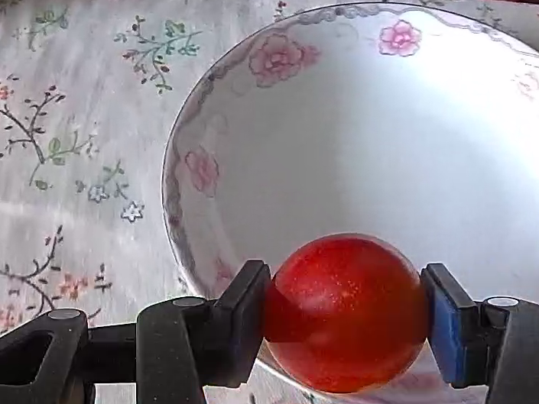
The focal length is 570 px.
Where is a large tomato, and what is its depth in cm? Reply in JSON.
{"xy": [344, 316], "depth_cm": 12.0}
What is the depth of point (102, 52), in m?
0.278
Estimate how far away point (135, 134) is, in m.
0.249
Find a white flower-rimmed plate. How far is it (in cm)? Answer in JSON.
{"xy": [420, 130], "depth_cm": 25.6}
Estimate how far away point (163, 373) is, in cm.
7.7
